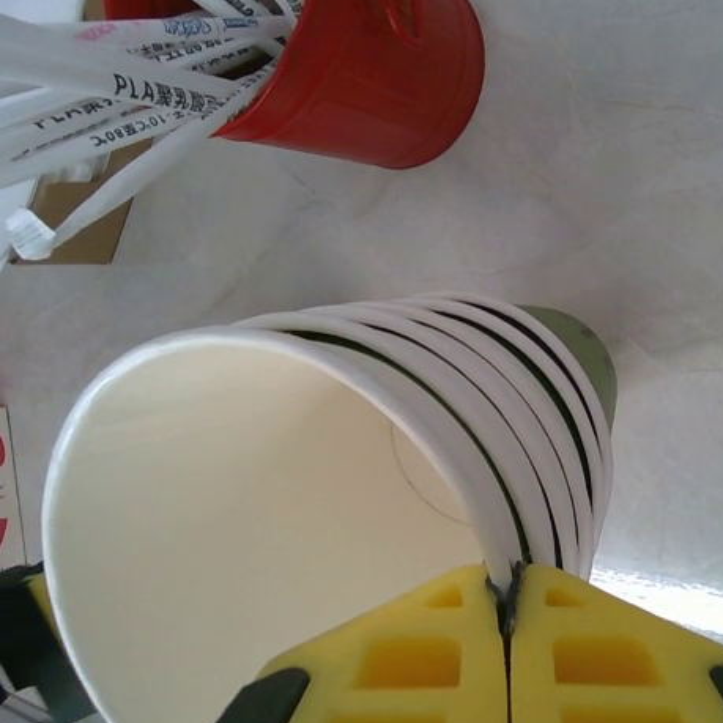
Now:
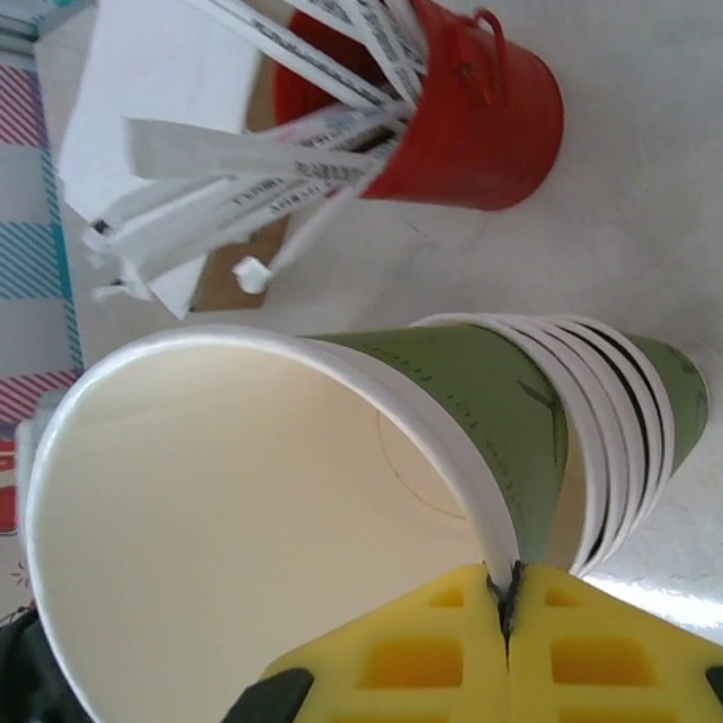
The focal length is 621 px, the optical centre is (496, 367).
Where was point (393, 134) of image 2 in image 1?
[269, 58]
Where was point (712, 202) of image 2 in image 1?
[650, 180]
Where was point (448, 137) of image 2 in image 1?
[340, 69]
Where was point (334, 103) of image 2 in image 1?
[193, 8]
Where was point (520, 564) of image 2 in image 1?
on the gripper
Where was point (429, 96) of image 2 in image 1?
[313, 9]
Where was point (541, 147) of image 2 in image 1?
[456, 96]
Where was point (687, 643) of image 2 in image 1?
on the gripper
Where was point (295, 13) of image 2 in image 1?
out of view
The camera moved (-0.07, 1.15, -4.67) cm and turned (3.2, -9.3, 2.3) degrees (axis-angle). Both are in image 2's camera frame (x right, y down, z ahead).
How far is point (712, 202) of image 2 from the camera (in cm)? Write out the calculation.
Same point in image 1: (650, 180)
Lens distortion: small
Corrected for the turn = (650, 180) rotated by (-3.2, 9.3, -2.3) degrees = (752, 200)
Disparity in x = 752 - 712 = 40 px
Pixels from centre = 752 - 496 = 256 px
Depth = (focal length * move right - pixels from centre * move ahead) / disparity = (621 * (-0.07) - 256 * (-4.67)) / 40 = (-43.47 - (-1195.52)) / 40 = 1152.05 / 40 = 28.8 cm
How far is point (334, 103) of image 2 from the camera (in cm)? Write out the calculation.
Same point in image 1: (193, 8)
Lens distortion: small
Corrected for the turn = (193, 8) rotated by (-3.2, 9.3, -2.3) degrees = (304, 83)
Disparity in x = 304 - 334 = -30 px
Pixels from centre = 304 - 496 = -192 px
Depth = (focal length * move right - pixels from centre * move ahead) / disparity = (621 * (-0.07) - (-192) * (-4.67)) / (-30) = (-43.47 - 896.64) / (-30) = -940.11 / (-30) = 31.3 cm
